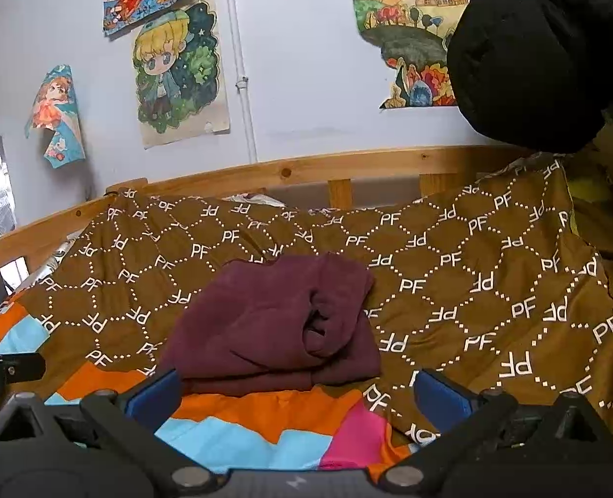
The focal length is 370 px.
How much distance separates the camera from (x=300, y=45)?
73.4cm

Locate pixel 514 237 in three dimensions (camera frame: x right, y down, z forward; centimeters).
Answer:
(28.1, -2.1, 43.6)

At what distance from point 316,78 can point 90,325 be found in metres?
0.664

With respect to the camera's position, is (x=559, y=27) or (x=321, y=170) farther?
(x=321, y=170)

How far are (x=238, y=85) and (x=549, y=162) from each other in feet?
2.204

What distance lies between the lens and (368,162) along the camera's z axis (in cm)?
71.7

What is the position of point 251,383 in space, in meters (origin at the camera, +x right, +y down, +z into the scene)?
(-0.053, 0.127, 0.327)

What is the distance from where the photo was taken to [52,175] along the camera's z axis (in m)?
0.975

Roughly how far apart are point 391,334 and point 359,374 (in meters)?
0.096

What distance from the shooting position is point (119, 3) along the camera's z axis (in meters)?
0.756

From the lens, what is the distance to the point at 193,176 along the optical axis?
81.0 centimetres

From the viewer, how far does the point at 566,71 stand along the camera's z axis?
0.330m

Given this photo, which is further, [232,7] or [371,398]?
[232,7]

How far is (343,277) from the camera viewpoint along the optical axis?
457 millimetres

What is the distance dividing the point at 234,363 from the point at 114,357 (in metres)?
0.211

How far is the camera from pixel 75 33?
808mm
